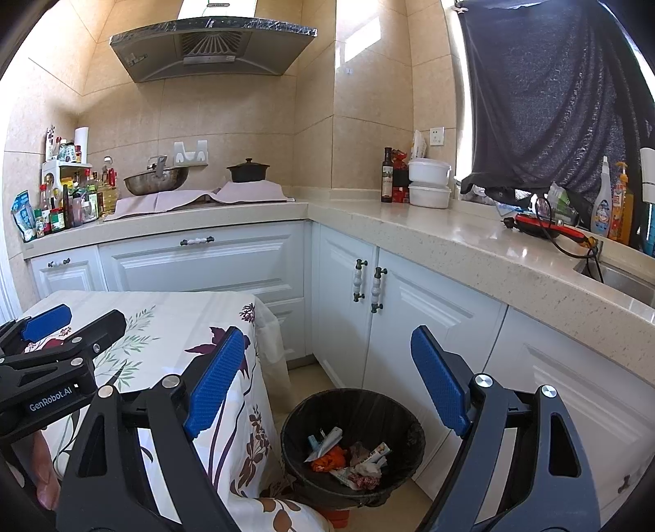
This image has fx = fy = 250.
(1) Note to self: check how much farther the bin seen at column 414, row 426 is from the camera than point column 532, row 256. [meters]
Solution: Approximately 0.101 m
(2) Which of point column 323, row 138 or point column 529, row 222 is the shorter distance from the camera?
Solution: Point column 529, row 222
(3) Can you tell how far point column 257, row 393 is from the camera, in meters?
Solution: Approximately 0.407 m
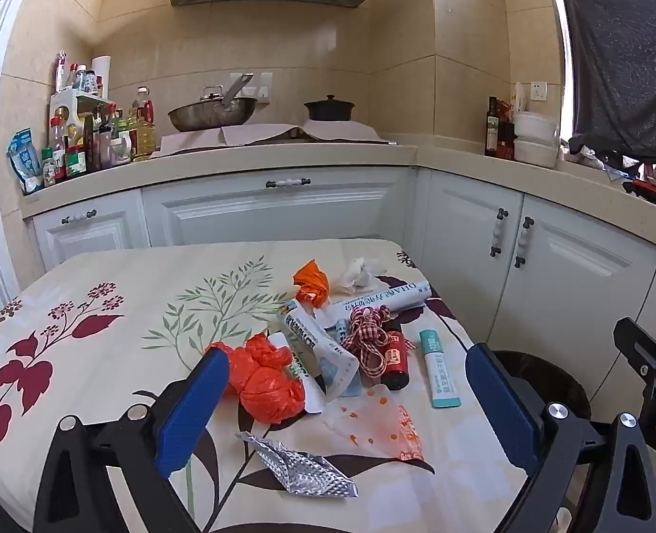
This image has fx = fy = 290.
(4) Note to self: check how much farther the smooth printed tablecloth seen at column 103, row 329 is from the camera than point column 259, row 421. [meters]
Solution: Approximately 0.097 m
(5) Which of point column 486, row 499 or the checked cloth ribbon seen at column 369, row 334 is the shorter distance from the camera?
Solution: Point column 486, row 499
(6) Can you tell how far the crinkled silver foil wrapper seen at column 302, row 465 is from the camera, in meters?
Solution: Approximately 0.147 m
